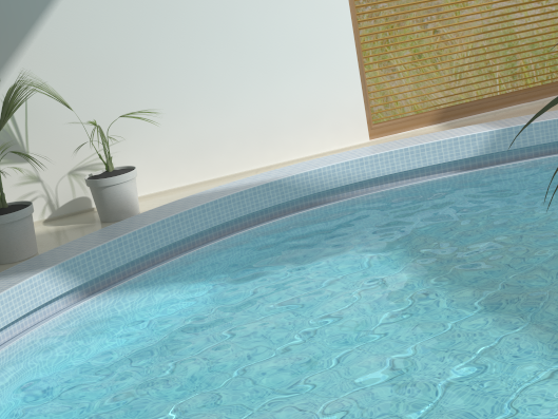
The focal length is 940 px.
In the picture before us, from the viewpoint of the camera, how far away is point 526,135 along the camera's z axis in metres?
8.09

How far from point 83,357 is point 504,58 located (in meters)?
11.6

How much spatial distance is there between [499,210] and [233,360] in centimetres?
271

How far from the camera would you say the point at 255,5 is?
815 cm

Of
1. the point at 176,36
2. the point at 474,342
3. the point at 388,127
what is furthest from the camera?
the point at 388,127

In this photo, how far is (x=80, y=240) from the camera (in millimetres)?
6842

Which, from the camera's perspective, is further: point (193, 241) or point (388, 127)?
point (388, 127)

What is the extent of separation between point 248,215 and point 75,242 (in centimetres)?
149

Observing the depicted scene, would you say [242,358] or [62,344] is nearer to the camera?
[242,358]

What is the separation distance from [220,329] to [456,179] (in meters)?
3.16

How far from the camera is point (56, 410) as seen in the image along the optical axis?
493 cm

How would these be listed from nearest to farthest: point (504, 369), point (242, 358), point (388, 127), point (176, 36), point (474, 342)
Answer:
point (504, 369) → point (474, 342) → point (242, 358) → point (176, 36) → point (388, 127)

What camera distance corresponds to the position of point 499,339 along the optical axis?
188 inches

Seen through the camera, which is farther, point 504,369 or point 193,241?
point 193,241

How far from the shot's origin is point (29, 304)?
6.13 metres

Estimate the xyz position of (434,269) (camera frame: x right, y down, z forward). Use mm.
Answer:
(990, 384, 5929)

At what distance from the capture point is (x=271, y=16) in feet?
26.9

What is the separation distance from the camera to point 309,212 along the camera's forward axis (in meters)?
7.76

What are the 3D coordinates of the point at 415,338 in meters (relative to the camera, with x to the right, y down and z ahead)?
(0.73, 0.69, 4.97)

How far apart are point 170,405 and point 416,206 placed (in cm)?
328

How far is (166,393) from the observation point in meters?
4.88

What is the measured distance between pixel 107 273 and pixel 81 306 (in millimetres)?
406

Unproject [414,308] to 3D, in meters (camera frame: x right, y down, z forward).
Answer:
(0.78, 0.57, 5.37)
